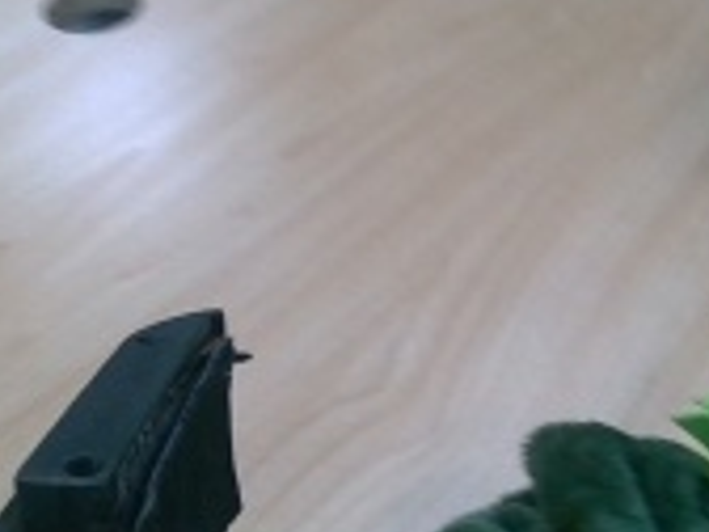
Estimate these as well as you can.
* **the surface at (635, 31) camera range:** 17.9 in.
* **Euclidean the surface at (10, 35)–the surface at (647, 272):** 12.7 in.
* **range to the surface at (339, 521):** 11.0 in.
* **viewer distance to the surface at (660, 310):** 13.1 in.
* **depth reading for the surface at (690, 162):** 15.3 in.
* **closer to camera (the surface at (647, 272) vs the surface at (44, 149)):** The surface at (647, 272).
